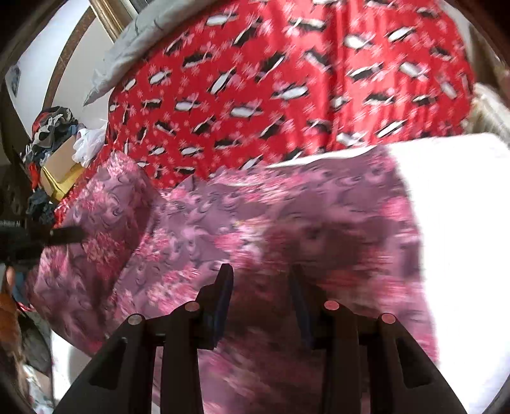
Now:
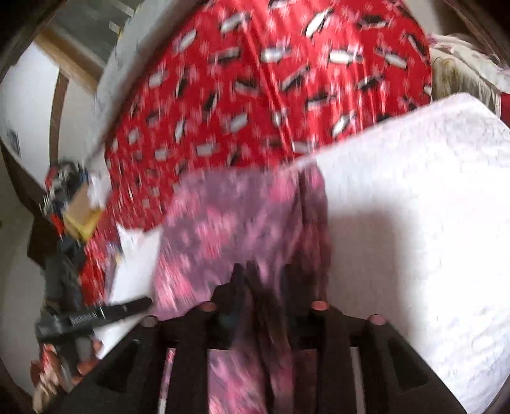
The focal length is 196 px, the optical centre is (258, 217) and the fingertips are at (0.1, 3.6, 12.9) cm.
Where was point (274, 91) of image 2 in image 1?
[343, 75]
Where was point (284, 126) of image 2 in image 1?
[341, 111]
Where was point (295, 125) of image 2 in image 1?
[349, 115]
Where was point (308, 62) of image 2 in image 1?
[382, 62]
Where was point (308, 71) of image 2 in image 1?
[379, 70]
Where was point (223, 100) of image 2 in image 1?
[288, 64]
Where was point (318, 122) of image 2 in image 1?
[371, 119]
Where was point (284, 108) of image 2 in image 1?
[346, 95]
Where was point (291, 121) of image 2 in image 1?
[347, 109]
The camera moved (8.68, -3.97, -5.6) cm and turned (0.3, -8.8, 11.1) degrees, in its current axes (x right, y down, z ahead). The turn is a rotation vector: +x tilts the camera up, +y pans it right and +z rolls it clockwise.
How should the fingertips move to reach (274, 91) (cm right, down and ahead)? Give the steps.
In image 1: (343, 75)
Lens distortion: too large to triangulate
Depth ≈ 24.5 cm
Right of the camera ≈ 2.3 cm
Down from the camera ≈ -18.6 cm
Offset = (right, down, depth) − fingertips = (2.3, -18.6, 24.5) − (0.1, 3.6, 12.9) = (2.2, -22.2, 11.6) cm
Between the fingers? no
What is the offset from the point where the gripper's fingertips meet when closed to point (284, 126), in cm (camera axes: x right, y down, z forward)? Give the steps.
In image 1: (341, 111)
Lens distortion: too large to triangulate
Depth ≈ 28.9 cm
Right of the camera ≈ 4.1 cm
Down from the camera ≈ -14.7 cm
Offset = (right, down, depth) − fingertips = (4.1, -14.7, 28.9) − (0.1, 3.6, 12.9) = (4.0, -18.3, 16.0) cm
Between the fingers? no
